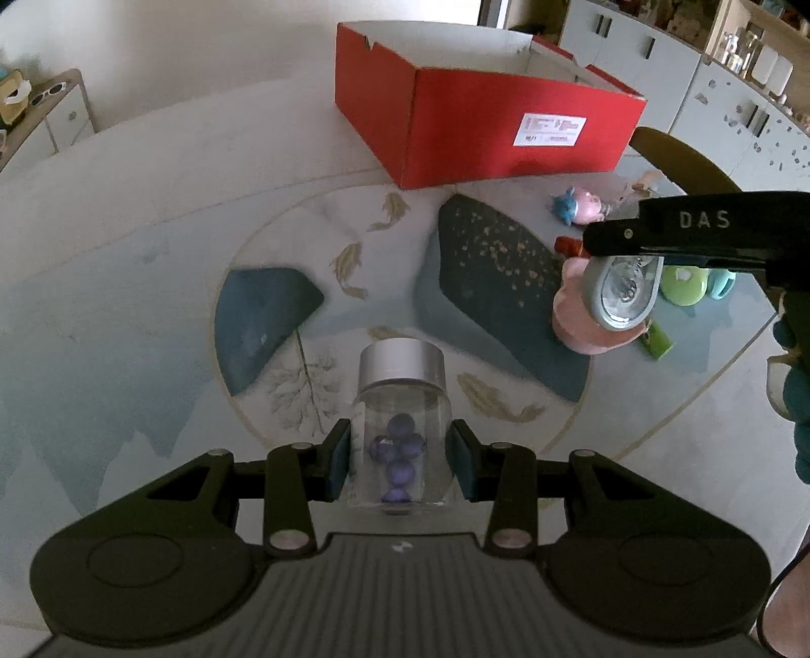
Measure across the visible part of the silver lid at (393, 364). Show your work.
True span ≈ 3.3 cm
Opposite edges: (359, 366), (443, 363)
Span in pixels = √((443 - 359)² + (366 - 363)²) = 84 px
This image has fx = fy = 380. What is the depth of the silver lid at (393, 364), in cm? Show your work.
Distance from the camera = focal length · true span / span in pixels = 380 · 3.3 / 84 = 14.9 cm
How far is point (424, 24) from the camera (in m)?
0.34
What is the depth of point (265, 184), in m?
0.30
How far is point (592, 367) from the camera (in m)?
0.22
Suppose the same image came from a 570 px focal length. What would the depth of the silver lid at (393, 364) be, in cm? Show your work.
Distance from the camera = focal length · true span / span in pixels = 570 · 3.3 / 84 = 22.4 cm
